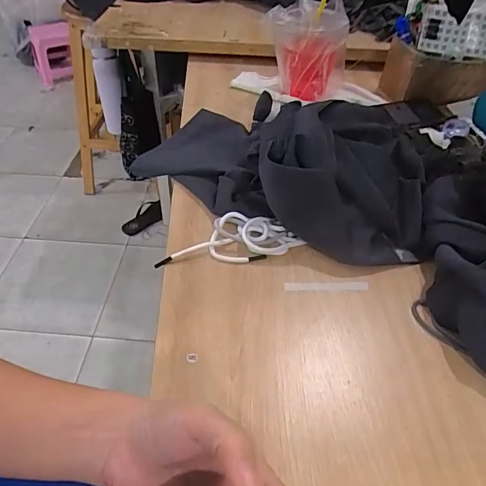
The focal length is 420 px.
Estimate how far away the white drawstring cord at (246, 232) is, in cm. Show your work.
Edges: (154, 267), (305, 242)
Actual span ≈ 19.2 cm
Span in the image = √((305 - 154)² + (267 - 242)²) = 153 px
Distance from the camera = focal length × actual span / span in the image = 420 × 19.2 / 153 = 52.7 cm
